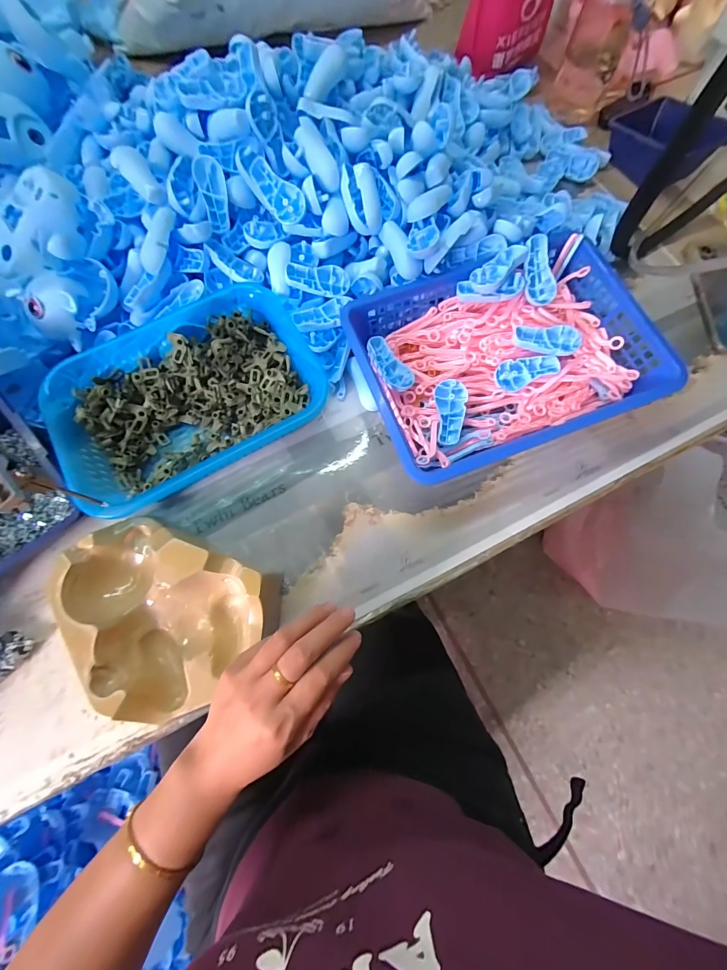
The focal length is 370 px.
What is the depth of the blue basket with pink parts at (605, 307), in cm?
39.8
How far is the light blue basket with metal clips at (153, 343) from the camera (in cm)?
38.9
